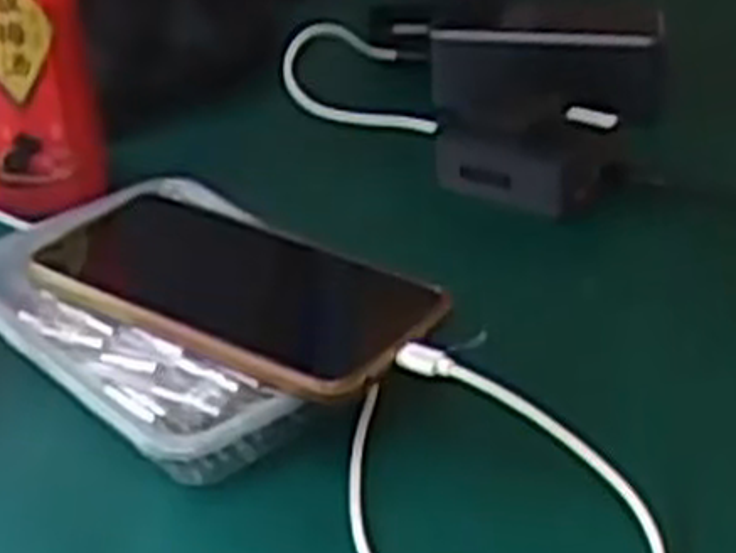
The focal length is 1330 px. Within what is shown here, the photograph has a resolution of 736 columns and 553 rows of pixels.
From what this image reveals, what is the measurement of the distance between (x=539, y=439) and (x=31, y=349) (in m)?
0.197

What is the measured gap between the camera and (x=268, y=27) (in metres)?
0.964

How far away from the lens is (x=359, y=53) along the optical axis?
795 millimetres

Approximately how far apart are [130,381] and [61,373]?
30mm

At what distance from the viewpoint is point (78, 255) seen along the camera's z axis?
0.711 metres

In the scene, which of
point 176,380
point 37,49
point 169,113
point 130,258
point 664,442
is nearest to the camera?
point 176,380

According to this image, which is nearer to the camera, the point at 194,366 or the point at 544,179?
the point at 194,366

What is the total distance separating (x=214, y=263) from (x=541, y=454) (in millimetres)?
265

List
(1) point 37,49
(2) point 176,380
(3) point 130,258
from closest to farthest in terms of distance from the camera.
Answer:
(2) point 176,380
(1) point 37,49
(3) point 130,258

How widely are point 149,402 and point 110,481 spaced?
0.040m

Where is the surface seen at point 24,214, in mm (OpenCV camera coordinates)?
(-167, -30, 660)

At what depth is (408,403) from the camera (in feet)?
1.607

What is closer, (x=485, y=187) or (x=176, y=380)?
(x=176, y=380)

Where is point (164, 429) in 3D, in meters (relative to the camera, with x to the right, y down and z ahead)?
(-0.072, 0.054, 0.481)

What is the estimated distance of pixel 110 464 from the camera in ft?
1.653

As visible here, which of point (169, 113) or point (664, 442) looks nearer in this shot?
point (664, 442)

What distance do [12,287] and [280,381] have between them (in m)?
0.145

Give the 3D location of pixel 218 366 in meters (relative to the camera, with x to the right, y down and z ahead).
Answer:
(-0.055, 0.033, 0.501)

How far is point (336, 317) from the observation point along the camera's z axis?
0.740 m

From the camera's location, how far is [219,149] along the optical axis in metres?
0.766

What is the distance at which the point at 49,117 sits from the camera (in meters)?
0.643

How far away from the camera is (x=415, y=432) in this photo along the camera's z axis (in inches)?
19.42

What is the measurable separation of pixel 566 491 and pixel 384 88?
1.342 feet
